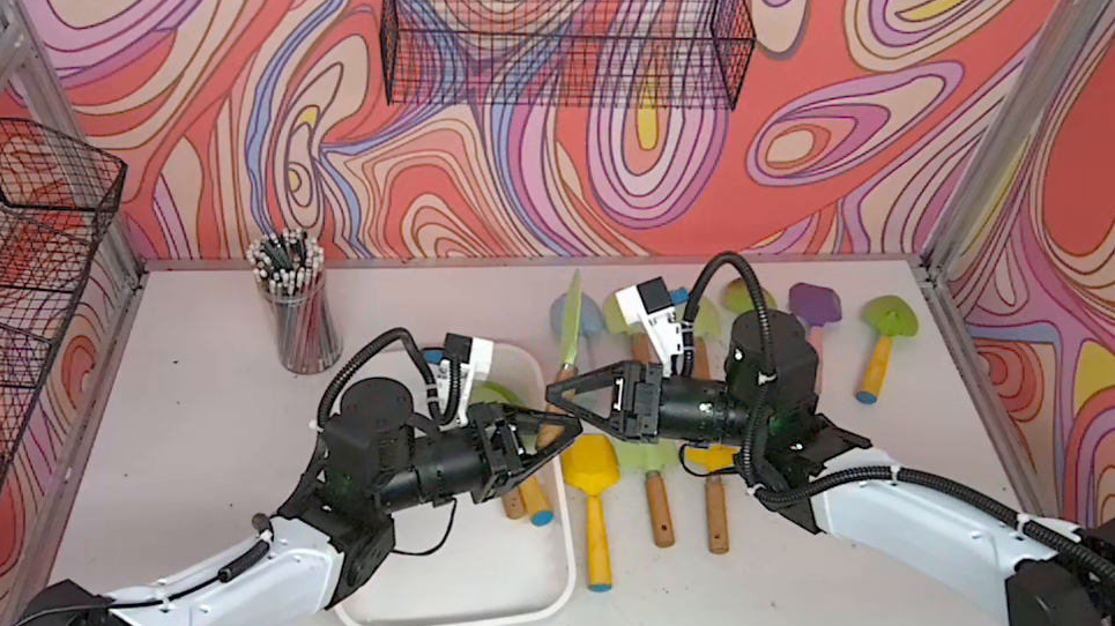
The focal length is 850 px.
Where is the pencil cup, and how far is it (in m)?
(288, 262), 0.972 m
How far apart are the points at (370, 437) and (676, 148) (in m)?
0.685
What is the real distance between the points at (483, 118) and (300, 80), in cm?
23.2
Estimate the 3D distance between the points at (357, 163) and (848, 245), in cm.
72.7
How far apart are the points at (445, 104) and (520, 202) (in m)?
0.186
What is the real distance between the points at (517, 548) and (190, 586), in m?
0.487
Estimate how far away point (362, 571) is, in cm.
65.0
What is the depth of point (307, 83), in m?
1.050
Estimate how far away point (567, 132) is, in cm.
110.6
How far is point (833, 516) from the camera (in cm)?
63.0
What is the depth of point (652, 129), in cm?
110.7
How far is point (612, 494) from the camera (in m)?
0.983
